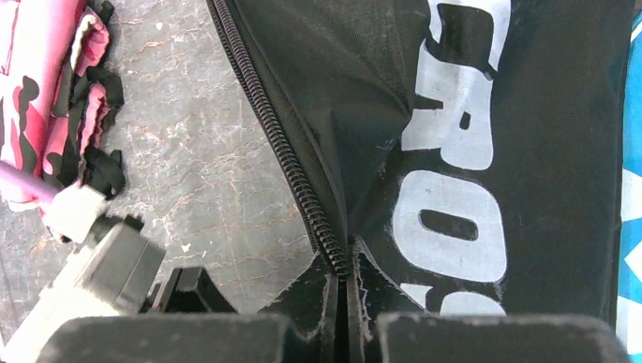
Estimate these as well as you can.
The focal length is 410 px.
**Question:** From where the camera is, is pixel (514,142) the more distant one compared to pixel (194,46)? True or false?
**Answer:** false

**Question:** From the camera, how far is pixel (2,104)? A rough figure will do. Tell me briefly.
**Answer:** Approximately 43 centimeters.

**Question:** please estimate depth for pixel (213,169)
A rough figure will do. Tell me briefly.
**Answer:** Close to 35 centimeters.

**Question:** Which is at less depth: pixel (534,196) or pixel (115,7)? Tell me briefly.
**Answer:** It's pixel (534,196).

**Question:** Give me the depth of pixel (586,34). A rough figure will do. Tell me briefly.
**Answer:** It's 19 centimeters away.

